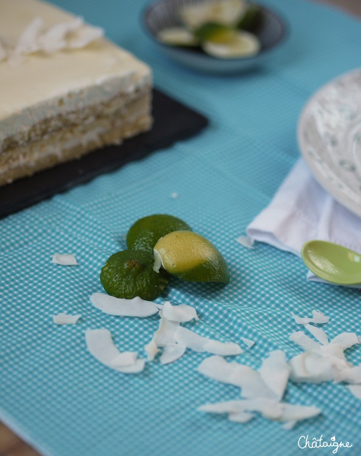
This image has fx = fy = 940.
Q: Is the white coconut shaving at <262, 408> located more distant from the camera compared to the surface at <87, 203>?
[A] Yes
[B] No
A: B
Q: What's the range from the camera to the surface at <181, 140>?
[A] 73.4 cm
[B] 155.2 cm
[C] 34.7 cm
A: A
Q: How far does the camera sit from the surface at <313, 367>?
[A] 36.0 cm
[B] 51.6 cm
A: B
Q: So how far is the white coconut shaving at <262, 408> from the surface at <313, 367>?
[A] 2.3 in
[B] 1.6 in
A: B
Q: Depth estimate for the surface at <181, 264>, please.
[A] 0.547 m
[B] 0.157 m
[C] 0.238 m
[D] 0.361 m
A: A
